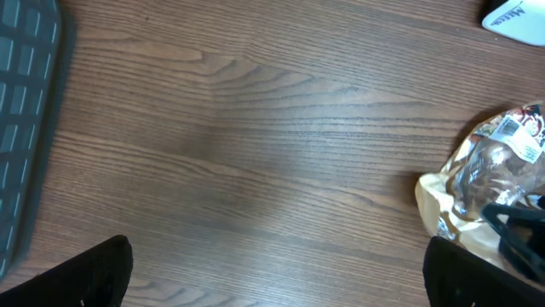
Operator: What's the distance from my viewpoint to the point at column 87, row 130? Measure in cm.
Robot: 32.5 cm or so.
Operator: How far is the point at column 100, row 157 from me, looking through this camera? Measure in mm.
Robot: Its depth is about 328 mm.
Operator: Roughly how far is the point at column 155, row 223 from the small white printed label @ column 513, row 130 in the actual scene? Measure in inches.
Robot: Estimated: 17.1 in.
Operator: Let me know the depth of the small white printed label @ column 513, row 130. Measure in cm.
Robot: 31.5 cm or so.
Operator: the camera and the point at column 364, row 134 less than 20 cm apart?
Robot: no
